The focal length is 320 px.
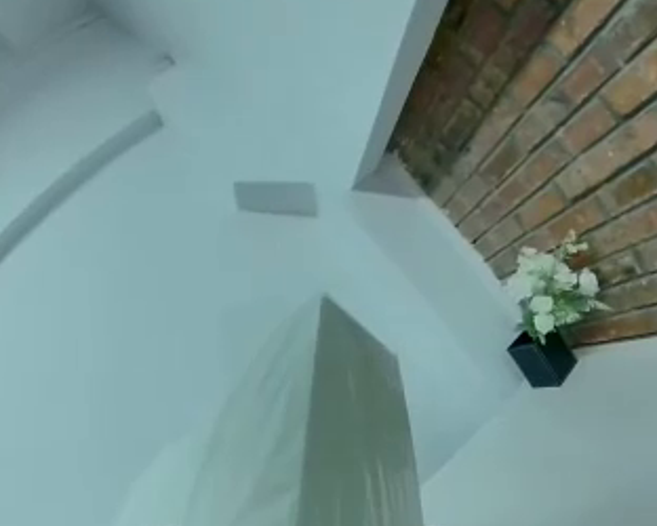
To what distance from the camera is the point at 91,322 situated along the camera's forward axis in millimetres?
831

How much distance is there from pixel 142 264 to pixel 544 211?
1071mm

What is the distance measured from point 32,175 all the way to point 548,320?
158.3 centimetres

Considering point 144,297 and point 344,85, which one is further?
point 144,297

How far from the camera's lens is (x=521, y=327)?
661 millimetres

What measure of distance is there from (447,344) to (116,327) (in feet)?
3.15

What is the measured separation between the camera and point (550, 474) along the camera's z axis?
1.437 ft

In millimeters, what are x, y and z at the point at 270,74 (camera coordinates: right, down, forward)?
(-136, -495, 820)

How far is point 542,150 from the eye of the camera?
58.1 centimetres

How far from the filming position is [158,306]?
87.7 cm

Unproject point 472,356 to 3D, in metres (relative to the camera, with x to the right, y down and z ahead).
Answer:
(0.385, 0.226, 0.787)

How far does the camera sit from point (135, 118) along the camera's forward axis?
1047 millimetres

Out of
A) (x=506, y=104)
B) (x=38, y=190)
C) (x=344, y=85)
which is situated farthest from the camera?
(x=38, y=190)

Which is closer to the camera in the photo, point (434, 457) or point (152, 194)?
point (434, 457)

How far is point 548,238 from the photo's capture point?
2.170 ft

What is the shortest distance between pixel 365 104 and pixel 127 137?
906 millimetres

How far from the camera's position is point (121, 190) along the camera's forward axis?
40.33 inches

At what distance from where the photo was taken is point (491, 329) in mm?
818

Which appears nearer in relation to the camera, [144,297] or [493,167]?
[493,167]

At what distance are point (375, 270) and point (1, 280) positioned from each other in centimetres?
132.0

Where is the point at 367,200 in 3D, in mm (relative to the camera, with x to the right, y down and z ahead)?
(106, -171, 912)

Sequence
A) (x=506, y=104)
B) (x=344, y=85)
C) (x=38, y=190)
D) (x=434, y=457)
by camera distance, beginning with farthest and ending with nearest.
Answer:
(x=38, y=190) > (x=434, y=457) > (x=344, y=85) > (x=506, y=104)

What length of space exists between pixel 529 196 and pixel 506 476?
0.58 m
